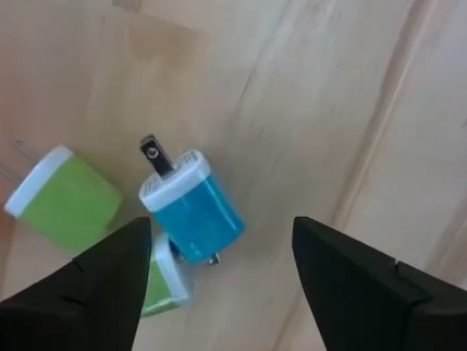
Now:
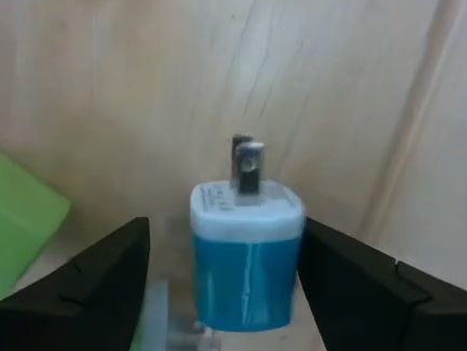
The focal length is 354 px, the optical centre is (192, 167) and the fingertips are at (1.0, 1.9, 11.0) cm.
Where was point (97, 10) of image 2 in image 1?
[147, 63]
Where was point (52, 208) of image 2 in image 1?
[112, 198]
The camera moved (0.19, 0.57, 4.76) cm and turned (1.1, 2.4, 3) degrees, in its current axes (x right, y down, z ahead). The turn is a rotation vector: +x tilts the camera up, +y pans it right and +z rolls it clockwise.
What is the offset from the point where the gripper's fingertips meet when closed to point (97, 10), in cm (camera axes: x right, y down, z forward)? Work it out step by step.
Same point in image 1: (147, 63)
Lens distortion: small
Without the rotation = (147, 63) rotated by (-1.1, -2.4, -3) degrees = (127, 73)
Parallax in y = 73 - 10 = 63 px
Pixels from centre = 73 - 167 = -94 px
Depth = (focal length * move down - pixels from centre * move ahead) / parallax = (354 * 0.57 - (-94) * 4.76) / 63 = (201.78 - (-447.44)) / 63 = 649.22 / 63 = 10.3 cm
Right of the camera = (x - centre x) * depth / focal length = (97 - 192) * 10.3 / 354 = -2.8 cm
Down from the camera = (y - centre y) * depth / focal length = (10 - 167) * 10.3 / 354 = -4.6 cm
Offset = (right, down, depth) - fingertips = (-2.8, -4.6, 10.3) - (1.0, 1.9, 11.0) = (-3.8, -6.5, -0.7) cm
Between the fingers? no
